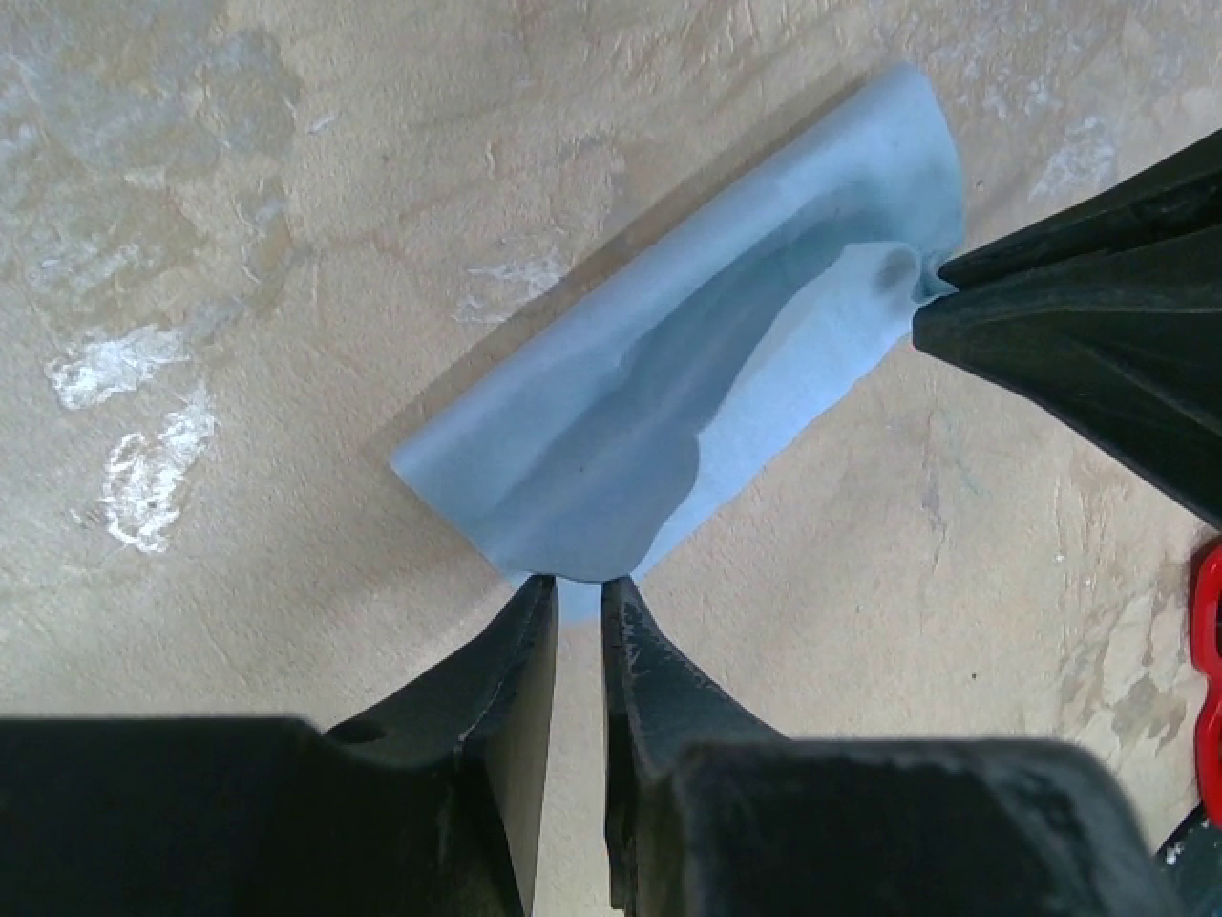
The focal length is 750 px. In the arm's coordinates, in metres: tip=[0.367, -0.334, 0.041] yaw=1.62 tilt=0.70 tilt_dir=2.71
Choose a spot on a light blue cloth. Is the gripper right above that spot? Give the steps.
Light blue cloth: at (604, 440)
Going straight down, the gripper lands at: (552, 560)
Error right in the image: about 0.012 m
Error up in the image: about 0.026 m
Image right, in the arm's axes = (cos(yaw), sin(yaw)) = (cos(1.62), sin(1.62)) = (-0.049, 0.999)
Image up, in the arm's axes = (-sin(yaw), cos(yaw)) = (-0.999, -0.049)
Move = error right * image right + error up * image up = 0.012 * (-0.049, 0.999) + 0.026 * (-0.999, -0.049) = (-0.027, 0.011) m
Target = tip + move = (0.367, -0.334) + (-0.027, 0.011) = (0.340, -0.323) m
Length of the move = sqrt((-0.027)^2 + 0.011^2) = 0.029 m
Lined up (within 0.02 m)? 0.029 >= 0.02, so no
